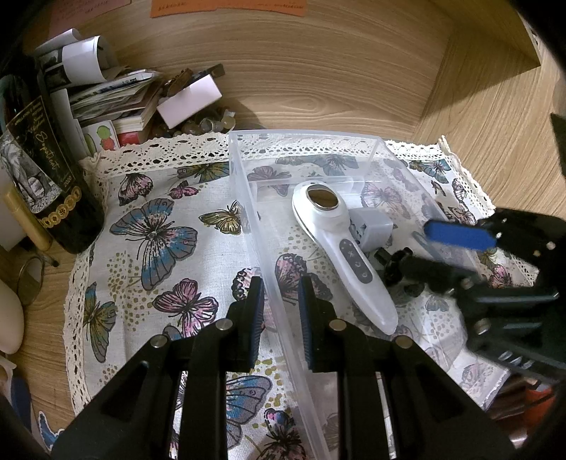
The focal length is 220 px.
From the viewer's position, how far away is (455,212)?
0.28 metres

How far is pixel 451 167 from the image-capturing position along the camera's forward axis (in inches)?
12.78

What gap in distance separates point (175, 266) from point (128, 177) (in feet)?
0.41

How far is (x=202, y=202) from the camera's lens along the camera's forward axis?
0.21 meters

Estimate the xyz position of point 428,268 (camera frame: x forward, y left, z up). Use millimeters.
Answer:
(108, -87, -24)

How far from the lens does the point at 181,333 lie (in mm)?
130

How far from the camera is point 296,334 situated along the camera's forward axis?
14.6 centimetres

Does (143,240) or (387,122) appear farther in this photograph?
(387,122)

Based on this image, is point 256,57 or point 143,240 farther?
point 256,57

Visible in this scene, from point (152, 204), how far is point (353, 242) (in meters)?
0.20

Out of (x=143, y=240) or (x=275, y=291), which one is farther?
(x=143, y=240)

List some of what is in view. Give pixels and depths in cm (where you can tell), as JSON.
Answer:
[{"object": "butterfly cloth", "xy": [155, 226], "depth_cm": 17.9}, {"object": "clear plastic bin", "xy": [244, 184]}, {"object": "grey plug adapter", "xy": [371, 226], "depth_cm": 17.1}, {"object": "dark wine bottle", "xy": [39, 166]}, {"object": "white box", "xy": [189, 99], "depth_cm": 19.4}]

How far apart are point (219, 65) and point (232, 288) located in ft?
0.81

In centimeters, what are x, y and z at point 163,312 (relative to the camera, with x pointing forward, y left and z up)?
(13.7, 9.0, -6.3)

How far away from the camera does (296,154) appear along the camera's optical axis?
20.3 centimetres

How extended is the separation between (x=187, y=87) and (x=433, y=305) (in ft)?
1.14

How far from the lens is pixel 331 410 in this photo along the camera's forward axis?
110 millimetres

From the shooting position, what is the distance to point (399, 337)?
65 mm
